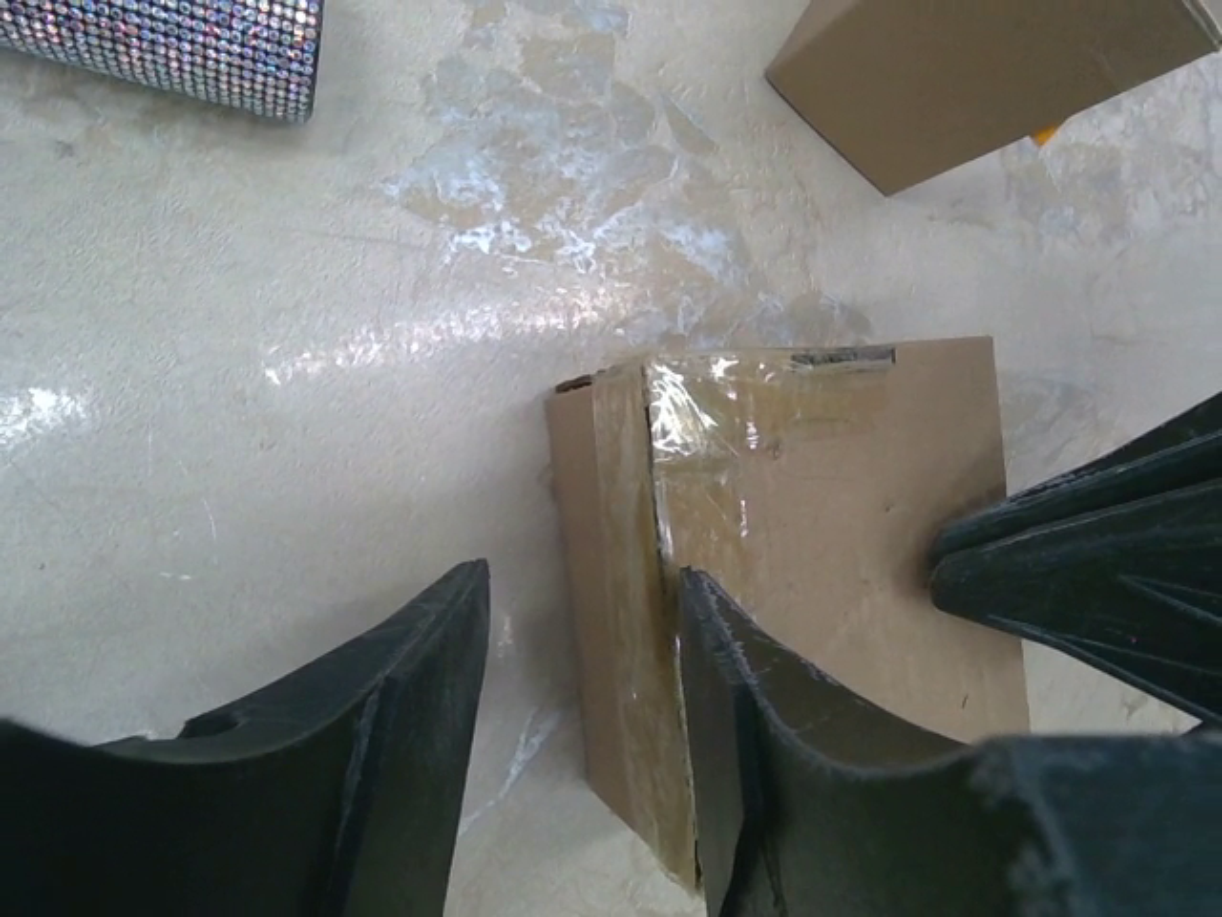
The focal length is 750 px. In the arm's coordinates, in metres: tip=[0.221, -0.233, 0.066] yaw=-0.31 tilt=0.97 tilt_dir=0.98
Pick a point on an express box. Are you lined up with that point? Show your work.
Express box: at (821, 537)
Where the gripper would land if it went straight down: (511, 570)
Gap right in the image ≈ 0.057 m
Gap up in the image ≈ 0.009 m
Image right, in the arm's axes = (cos(yaw), sin(yaw)) = (cos(-0.31), sin(-0.31)) = (0.952, -0.305)
Image up, in the arm's axes = (-sin(yaw), cos(yaw)) = (0.305, 0.952)
Move = gap right × image right + gap up × image up = 0.057 × (0.952, -0.305) + 0.009 × (0.305, 0.952) = (0.057, -0.009) m
New position = tip + move = (0.221, -0.233) + (0.057, -0.009) = (0.278, -0.242) m
Distance to move = √(0.057² + (-0.009)²) = 0.058 m
Lined up (within 0.02 m)? 0.058 ≥ 0.02, so no
